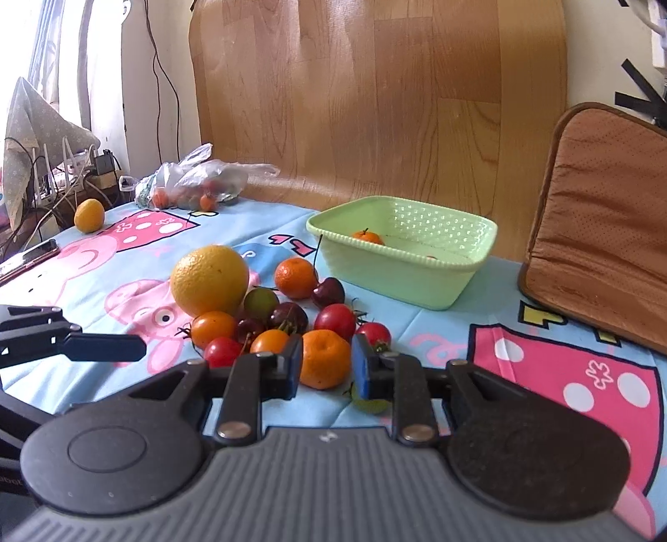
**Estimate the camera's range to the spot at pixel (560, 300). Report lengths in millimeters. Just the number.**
243

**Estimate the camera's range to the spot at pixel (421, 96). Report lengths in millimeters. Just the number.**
370

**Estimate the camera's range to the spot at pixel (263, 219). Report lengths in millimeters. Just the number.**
469

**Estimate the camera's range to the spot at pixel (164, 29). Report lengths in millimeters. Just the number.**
591

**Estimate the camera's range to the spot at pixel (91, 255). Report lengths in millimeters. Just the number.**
368

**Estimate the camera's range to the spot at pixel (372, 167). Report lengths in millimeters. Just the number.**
480

